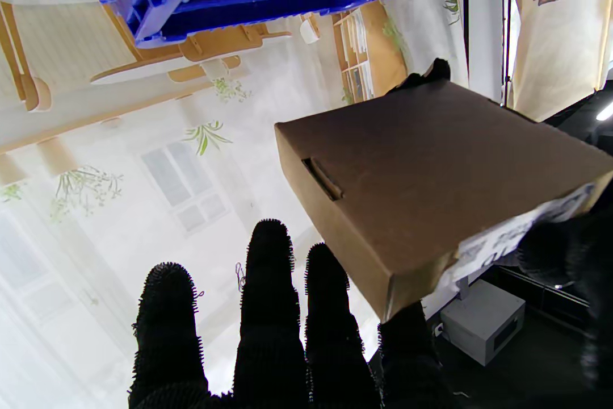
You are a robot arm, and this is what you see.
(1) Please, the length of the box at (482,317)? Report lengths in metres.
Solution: Approx. 0.552 metres
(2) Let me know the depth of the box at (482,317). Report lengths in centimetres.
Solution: Approx. 218.1 centimetres
